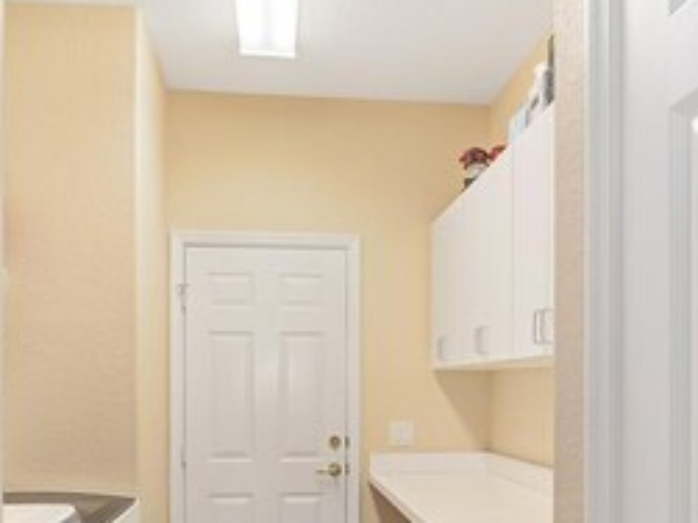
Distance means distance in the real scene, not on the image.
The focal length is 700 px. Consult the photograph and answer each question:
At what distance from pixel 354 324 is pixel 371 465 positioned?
29.0 inches

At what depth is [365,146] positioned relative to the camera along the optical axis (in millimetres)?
3767

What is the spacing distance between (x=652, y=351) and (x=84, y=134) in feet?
8.35

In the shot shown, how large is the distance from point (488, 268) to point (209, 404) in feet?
5.35

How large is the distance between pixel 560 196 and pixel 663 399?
1.33ft

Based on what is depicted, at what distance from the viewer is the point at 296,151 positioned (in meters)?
3.72

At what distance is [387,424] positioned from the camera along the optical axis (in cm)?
351

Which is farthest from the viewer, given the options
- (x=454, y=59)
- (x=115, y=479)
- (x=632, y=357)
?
(x=454, y=59)

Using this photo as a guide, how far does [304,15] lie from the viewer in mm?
2991

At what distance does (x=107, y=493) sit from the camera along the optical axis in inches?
103

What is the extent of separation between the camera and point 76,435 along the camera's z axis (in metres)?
2.66

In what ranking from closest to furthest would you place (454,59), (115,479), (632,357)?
(632,357) < (115,479) < (454,59)

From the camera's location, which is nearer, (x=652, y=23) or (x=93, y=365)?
(x=652, y=23)

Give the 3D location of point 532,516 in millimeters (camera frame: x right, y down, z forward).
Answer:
(667, 932, 2396)

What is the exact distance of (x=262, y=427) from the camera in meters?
3.47

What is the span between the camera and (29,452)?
8.60ft

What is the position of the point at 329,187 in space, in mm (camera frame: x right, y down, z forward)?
(-101, -343, 3709)

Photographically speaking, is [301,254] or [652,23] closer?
[652,23]

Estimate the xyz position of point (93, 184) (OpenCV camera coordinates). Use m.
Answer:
(-1.00, -0.27, 2.82)

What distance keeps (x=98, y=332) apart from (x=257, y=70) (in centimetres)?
146

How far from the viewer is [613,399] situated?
84 centimetres

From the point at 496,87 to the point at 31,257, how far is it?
2302 mm

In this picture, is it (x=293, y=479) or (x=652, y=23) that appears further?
(x=293, y=479)
